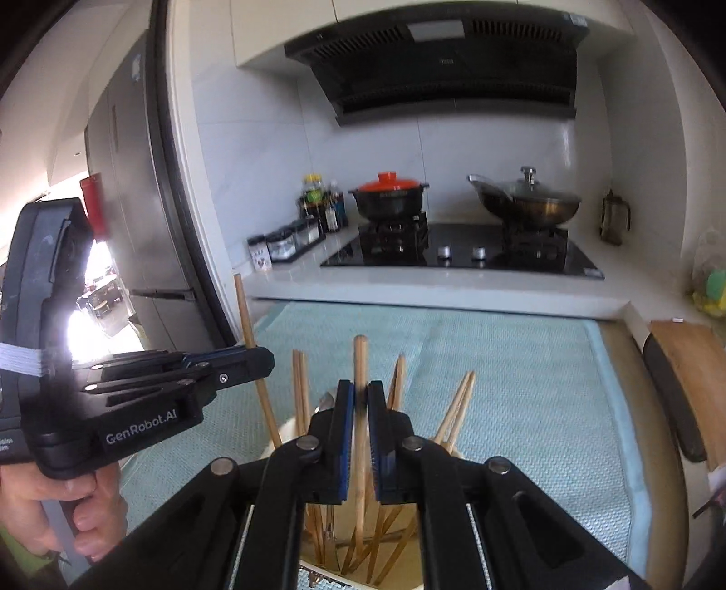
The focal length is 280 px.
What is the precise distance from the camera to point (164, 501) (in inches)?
10.35

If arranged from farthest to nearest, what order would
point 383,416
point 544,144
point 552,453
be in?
point 544,144 → point 552,453 → point 383,416

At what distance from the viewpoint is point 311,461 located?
7.5 cm

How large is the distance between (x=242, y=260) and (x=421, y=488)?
0.867m

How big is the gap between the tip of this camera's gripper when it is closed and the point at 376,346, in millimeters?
395

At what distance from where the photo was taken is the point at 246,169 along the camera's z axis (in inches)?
30.31

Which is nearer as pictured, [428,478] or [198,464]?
[428,478]

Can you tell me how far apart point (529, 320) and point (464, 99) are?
75.6cm

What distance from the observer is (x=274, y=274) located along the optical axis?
796 millimetres

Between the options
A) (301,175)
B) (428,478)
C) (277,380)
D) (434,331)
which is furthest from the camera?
(301,175)

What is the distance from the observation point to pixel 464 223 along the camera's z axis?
0.958m

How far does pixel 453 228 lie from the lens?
35.87 inches

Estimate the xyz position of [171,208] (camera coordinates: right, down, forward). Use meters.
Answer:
(-0.558, -0.315, 0.651)

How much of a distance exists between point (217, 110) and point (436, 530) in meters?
0.969

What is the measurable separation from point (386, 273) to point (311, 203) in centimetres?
56.8

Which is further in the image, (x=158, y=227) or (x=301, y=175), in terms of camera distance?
(x=301, y=175)

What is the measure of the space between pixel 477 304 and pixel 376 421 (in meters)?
0.514

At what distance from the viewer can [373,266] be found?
0.710m

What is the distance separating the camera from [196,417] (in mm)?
96

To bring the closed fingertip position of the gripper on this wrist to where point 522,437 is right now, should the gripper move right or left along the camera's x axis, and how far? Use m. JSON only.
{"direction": "right", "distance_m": 0.215}

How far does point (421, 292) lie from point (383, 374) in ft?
0.704

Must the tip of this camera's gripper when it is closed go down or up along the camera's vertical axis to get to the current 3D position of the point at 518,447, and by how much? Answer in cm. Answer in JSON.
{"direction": "down", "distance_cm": 13.6}

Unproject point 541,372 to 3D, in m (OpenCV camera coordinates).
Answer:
(0.302, 0.097, 0.383)

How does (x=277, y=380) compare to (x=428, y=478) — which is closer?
(x=428, y=478)

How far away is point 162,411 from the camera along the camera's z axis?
0.266ft

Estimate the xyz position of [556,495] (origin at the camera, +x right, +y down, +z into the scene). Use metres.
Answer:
(0.232, 0.212, 0.211)

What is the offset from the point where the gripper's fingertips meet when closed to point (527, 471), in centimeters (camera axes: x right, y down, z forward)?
(20.4, 15.6, 12.5)
